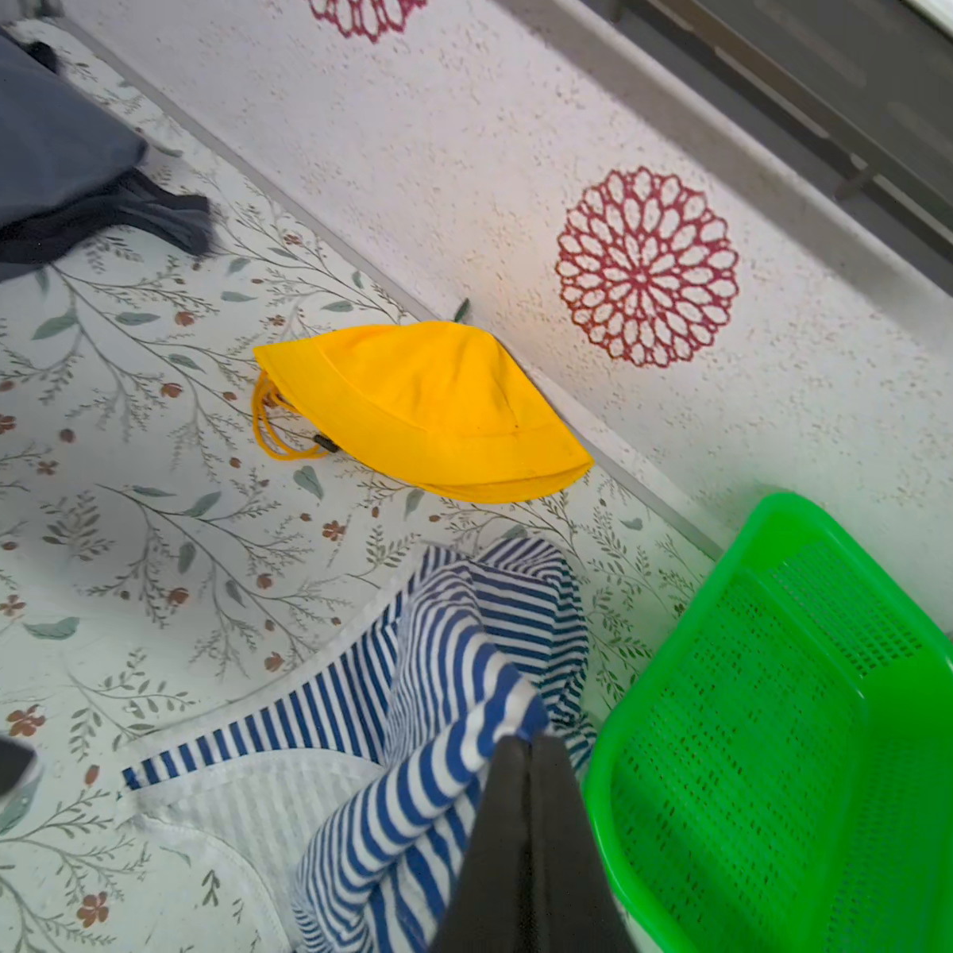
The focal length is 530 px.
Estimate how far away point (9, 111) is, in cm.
47.0
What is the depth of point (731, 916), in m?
0.40
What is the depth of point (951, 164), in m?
0.28
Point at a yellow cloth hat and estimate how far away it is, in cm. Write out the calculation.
Pixel: (423, 399)
Endpoints: (261, 365), (575, 438)
Size in the image = sqrt((575 - 261)^2 + (438 - 365)^2) = 322 px
Physical size ≈ 30.1 cm
Distance = focal length * physical size / size in the image = 530 * 30.1 / 322 = 49.5 cm
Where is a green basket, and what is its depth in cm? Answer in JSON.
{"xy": [789, 779], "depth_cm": 47.4}
